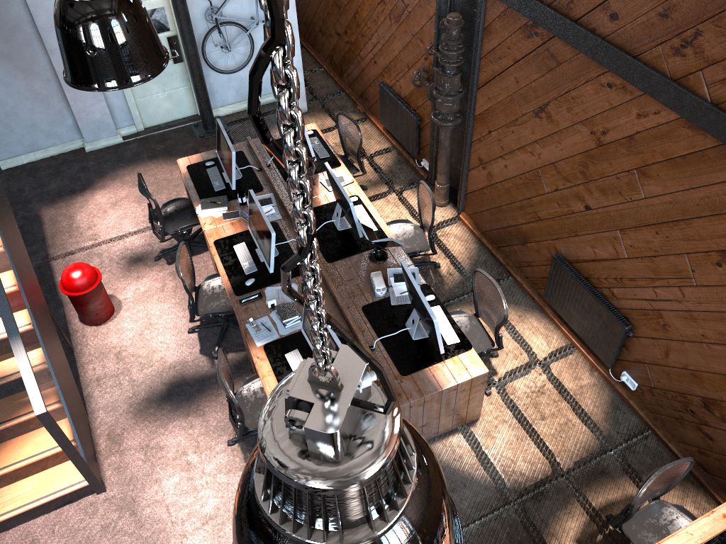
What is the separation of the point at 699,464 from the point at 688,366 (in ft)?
3.04

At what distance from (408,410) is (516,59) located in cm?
323

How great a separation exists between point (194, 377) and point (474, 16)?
456cm

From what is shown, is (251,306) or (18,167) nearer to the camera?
(251,306)

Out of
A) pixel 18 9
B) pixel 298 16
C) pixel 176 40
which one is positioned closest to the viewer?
pixel 18 9

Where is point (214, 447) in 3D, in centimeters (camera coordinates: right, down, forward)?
(-132, 156, 559)

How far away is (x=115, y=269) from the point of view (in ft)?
23.6

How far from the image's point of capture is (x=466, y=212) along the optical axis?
7.49m

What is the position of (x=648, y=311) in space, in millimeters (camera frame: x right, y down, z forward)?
(2342, 323, 5160)

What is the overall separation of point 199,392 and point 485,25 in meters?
4.39

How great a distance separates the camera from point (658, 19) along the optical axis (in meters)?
4.11

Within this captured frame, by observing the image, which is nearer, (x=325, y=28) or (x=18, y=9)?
(x=18, y=9)

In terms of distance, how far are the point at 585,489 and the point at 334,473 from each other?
5.04 metres

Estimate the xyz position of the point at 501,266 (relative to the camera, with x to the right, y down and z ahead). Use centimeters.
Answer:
(155, -6, 703)

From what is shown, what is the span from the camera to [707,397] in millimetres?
4886

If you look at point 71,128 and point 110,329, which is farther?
point 71,128

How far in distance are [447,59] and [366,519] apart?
6.12 meters

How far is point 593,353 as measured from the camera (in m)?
6.06

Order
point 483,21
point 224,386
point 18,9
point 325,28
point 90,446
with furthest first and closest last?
point 325,28 > point 18,9 > point 483,21 > point 90,446 > point 224,386

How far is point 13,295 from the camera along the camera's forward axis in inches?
191

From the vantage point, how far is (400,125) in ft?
26.8

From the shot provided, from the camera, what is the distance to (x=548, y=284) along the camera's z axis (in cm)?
624

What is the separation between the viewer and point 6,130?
329 inches
